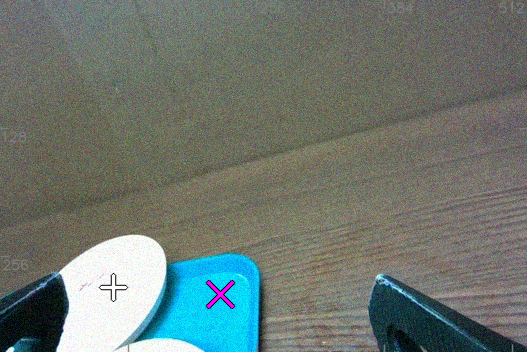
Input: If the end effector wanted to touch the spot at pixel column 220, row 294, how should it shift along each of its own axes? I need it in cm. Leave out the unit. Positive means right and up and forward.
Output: (0.2, -19.2, 18.9)
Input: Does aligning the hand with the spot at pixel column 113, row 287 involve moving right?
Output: No
